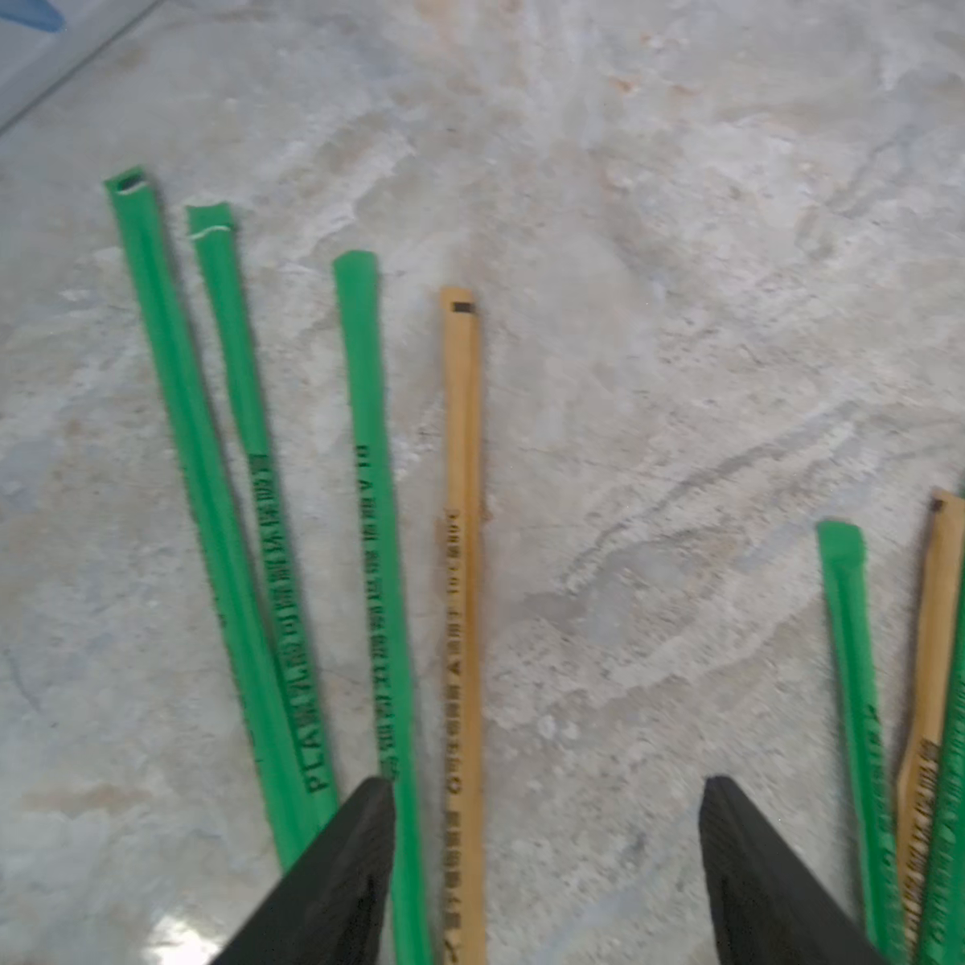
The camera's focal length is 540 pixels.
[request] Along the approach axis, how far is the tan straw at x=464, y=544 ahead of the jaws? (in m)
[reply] Approximately 0.077 meters
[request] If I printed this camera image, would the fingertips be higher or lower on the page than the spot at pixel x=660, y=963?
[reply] Higher
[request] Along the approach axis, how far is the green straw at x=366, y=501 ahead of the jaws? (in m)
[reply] Approximately 0.083 meters
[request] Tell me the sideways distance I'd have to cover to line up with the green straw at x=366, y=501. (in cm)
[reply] 5.7 centimeters left
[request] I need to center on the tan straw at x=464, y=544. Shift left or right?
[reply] Left
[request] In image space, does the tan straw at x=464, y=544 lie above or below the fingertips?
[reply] Above
